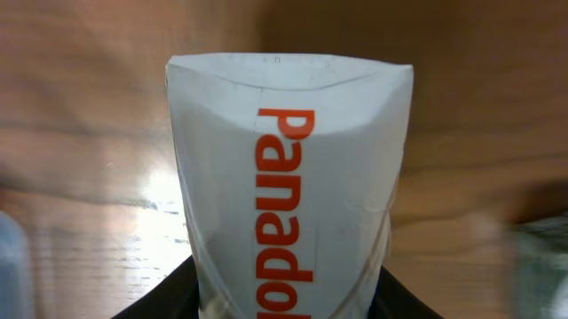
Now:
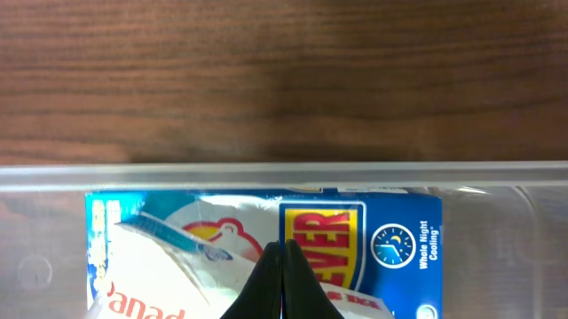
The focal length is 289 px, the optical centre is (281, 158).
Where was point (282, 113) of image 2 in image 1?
out of view
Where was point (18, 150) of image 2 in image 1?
out of view
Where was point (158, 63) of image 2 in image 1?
out of view
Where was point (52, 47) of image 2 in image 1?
out of view
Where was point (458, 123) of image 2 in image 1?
[71, 143]
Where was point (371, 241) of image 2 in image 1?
out of view
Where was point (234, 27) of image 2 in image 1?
out of view
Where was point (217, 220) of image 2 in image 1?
out of view
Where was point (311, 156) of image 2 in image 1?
out of view
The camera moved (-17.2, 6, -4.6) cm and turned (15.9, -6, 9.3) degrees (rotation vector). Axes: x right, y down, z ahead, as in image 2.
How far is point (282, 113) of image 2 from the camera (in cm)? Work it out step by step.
Same point in image 1: out of view, so can't triangulate
Depth ≈ 16.7 cm
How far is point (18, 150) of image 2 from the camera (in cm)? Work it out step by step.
Same point in image 1: out of view, so can't triangulate
Depth ≈ 17.1 cm
